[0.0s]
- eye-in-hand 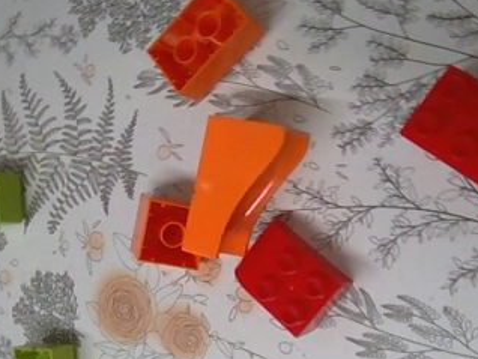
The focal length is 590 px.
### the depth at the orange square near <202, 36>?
11.4 inches

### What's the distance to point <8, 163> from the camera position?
14.5 inches

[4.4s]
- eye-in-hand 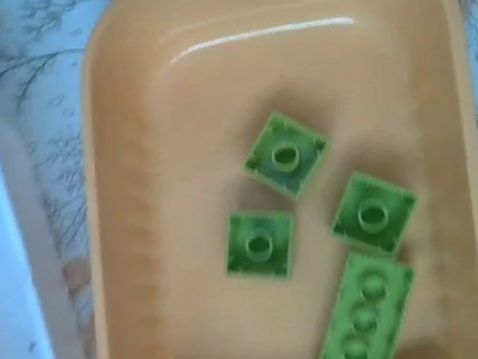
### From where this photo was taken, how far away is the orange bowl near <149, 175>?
12.7 inches

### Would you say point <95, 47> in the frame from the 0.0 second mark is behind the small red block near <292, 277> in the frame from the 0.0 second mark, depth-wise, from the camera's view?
yes

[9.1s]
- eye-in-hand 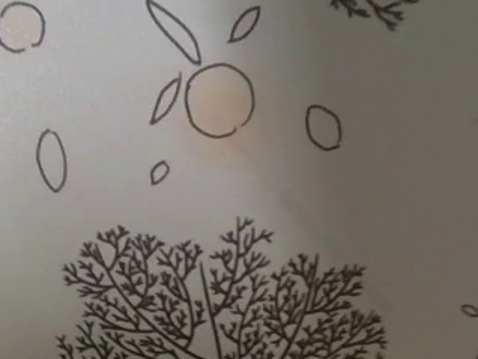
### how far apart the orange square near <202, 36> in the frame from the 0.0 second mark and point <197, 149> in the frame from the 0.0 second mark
2.2 inches

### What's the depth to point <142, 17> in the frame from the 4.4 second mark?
11.3 inches

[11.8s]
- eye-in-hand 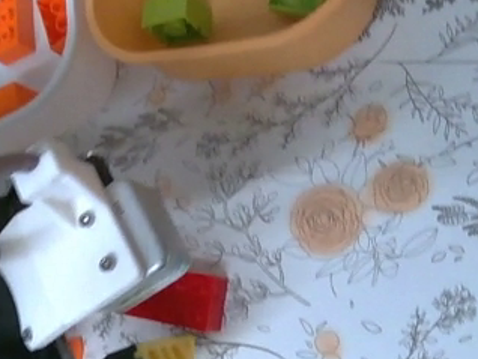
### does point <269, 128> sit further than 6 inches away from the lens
yes

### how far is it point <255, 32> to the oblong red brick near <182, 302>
6.6 inches

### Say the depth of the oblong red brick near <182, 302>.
12.9 inches

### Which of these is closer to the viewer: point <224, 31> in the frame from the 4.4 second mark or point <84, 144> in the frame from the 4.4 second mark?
point <84, 144> in the frame from the 4.4 second mark

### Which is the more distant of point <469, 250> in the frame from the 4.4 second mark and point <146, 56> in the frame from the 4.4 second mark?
point <146, 56> in the frame from the 4.4 second mark

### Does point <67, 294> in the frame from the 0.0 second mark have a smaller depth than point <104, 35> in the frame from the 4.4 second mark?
no

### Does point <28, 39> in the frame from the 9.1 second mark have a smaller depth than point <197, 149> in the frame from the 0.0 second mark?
yes

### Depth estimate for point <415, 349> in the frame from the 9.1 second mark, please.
3.5 inches

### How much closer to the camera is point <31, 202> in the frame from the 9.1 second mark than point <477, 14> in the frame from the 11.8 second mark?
9.7 inches

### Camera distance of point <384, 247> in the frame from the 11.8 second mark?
12.2 inches

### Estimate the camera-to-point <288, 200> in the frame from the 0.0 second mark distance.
11.2 inches

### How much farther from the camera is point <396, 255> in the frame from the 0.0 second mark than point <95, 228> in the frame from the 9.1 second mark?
7.3 inches

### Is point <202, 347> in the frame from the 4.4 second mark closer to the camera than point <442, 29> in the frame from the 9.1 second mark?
no

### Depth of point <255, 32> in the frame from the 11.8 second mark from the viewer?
14.4 inches

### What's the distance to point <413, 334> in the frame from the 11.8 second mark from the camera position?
11.6 inches

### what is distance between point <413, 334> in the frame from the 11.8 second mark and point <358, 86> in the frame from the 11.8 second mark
5.3 inches

